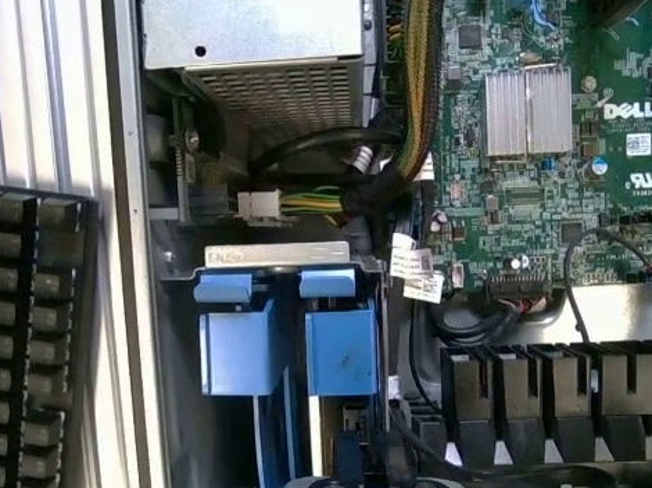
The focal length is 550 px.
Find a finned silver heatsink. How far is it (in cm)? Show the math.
Position in the image: (529, 119)
Edge pixels: (485, 114), (570, 109)
Span in the image = sqrt((570 - 485)^2 + (114 - 109)^2) = 85 px
Physical span ≈ 4.4 cm
Distance = focal length * physical span / span in the image = 550 * 4.4 / 85 = 28.5 cm
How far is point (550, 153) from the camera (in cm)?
28.9
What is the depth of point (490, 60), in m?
0.29
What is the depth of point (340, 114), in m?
0.22
